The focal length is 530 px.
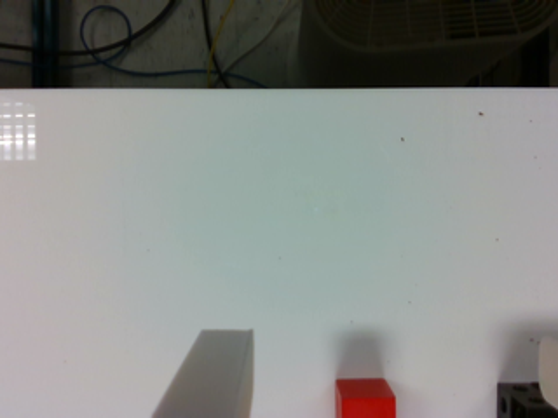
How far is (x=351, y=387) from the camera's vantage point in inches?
11.61

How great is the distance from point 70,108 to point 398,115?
188mm

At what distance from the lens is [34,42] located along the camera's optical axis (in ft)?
4.035

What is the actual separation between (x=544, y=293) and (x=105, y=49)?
1.152 meters

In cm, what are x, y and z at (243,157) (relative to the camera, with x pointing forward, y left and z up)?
(30.8, 2.1, 2.9)

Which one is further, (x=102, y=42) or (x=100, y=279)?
(x=102, y=42)

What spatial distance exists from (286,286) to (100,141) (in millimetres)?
136

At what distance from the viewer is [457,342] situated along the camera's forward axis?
12.16 inches

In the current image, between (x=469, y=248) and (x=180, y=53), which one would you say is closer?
(x=469, y=248)

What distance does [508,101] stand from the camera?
0.309 m

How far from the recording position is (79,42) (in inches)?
48.78

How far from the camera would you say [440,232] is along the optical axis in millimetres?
308

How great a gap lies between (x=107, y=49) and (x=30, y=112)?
1007 mm

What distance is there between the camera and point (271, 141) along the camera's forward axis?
308 mm

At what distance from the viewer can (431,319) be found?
309 millimetres

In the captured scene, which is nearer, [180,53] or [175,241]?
[175,241]

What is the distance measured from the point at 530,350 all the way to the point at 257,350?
157mm

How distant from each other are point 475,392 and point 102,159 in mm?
252

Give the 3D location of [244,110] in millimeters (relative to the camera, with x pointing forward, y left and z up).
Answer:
(308, 20, 56)

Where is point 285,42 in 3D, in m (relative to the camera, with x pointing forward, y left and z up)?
(1.237, -0.011, 0.381)

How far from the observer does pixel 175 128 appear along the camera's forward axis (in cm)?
30.8
